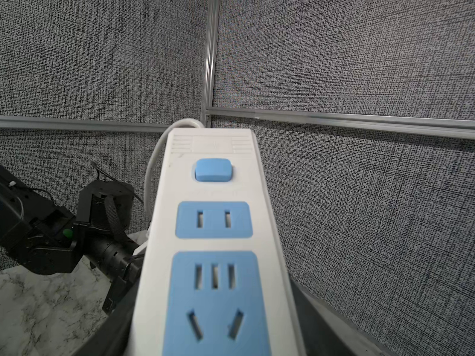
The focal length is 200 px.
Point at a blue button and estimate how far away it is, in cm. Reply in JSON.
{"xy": [214, 169], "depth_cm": 11.0}
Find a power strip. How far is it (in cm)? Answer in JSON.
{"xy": [215, 303], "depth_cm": 7.5}
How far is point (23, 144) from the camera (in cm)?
59.9
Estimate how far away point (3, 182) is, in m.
0.276
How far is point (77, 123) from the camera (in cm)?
64.6
